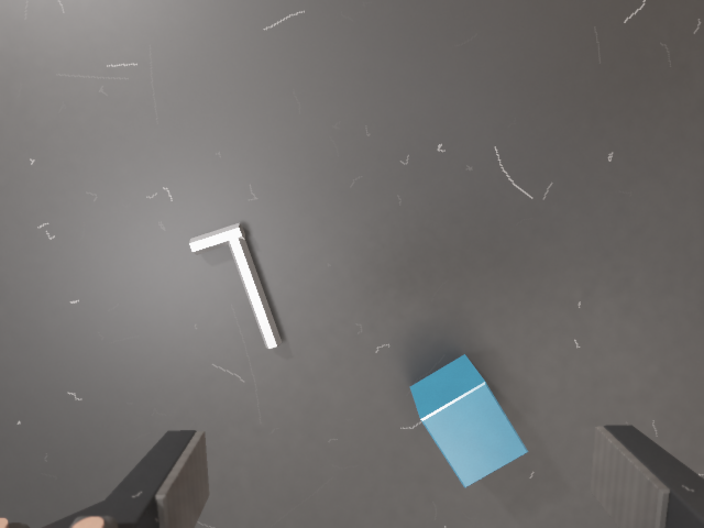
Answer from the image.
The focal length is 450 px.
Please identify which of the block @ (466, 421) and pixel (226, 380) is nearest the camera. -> The block @ (466, 421).
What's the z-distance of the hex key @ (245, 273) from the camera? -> 22.7 centimeters.
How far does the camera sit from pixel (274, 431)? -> 24.8 centimeters.
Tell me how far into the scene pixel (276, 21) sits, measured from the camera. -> 21.7 centimeters.
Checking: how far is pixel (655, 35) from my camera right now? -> 22.0 centimeters.
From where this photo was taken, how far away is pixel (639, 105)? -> 22.5 centimeters.
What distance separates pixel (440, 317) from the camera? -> 24.0 centimeters.
